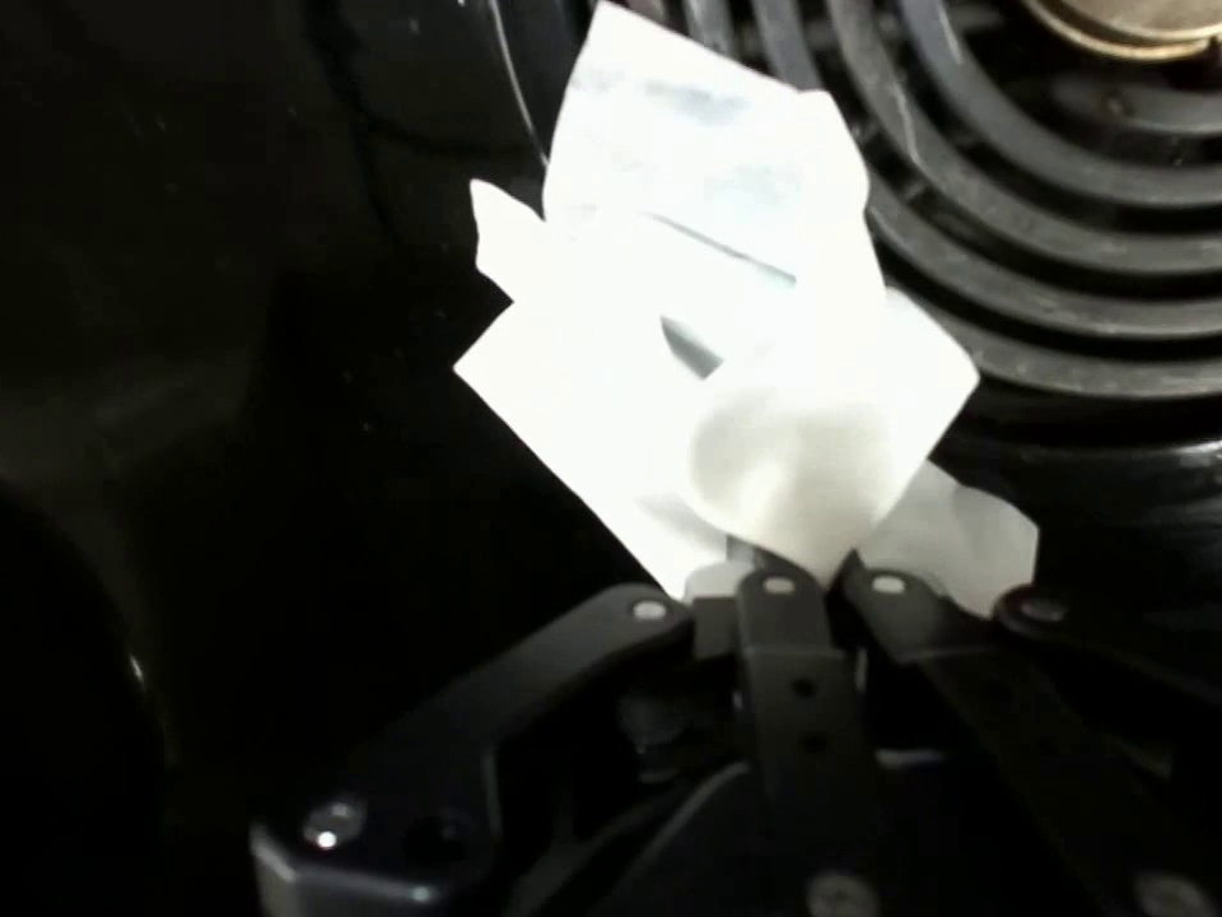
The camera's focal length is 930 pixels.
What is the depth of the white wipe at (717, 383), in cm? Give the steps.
Real span ~ 6.1 cm
Edges: (589, 507), (869, 239)
Span in pixels = sqrt((869 - 589)**2 + (507 - 239)**2) = 388 px
Distance = focal length * real span / span in pixels = 930 * 6.1 / 388 = 14.6 cm
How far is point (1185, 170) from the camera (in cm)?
16.6
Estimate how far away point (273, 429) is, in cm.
20.7
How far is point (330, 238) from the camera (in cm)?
19.4
